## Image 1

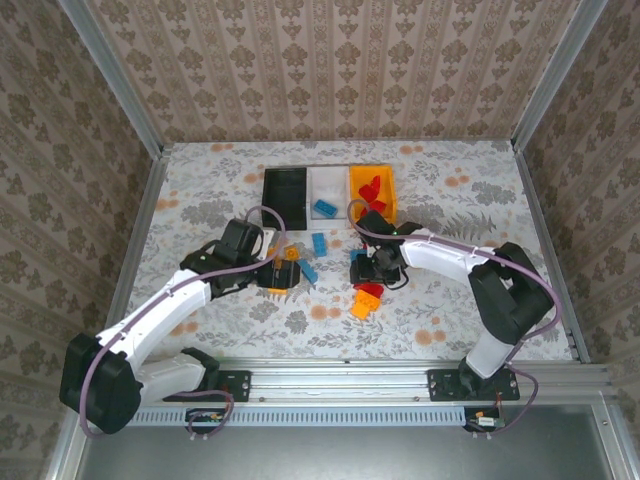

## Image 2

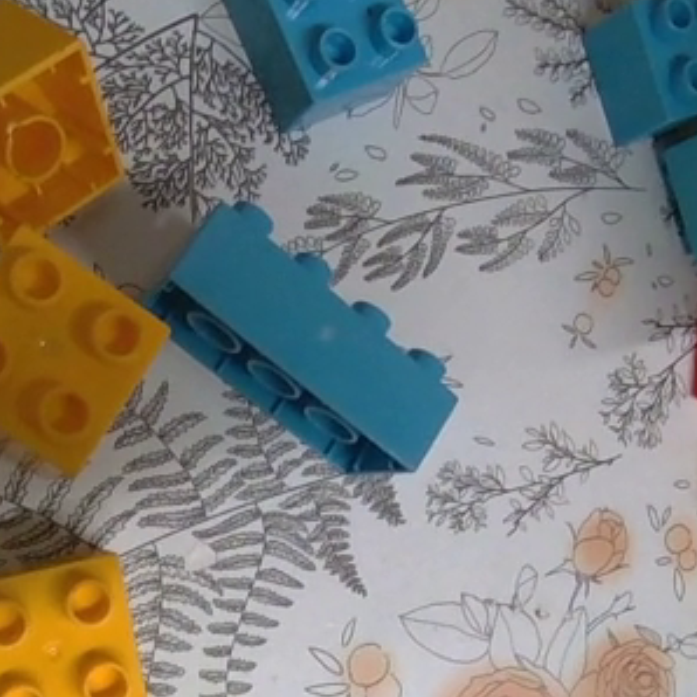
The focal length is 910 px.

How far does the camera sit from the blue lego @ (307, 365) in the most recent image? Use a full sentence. Judging by eye, the blue lego @ (307, 365) in the most recent image is 7.0 in from the camera.
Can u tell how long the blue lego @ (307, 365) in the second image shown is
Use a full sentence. Tip to tip, the blue lego @ (307, 365) in the second image shown measures about 2.5 in.
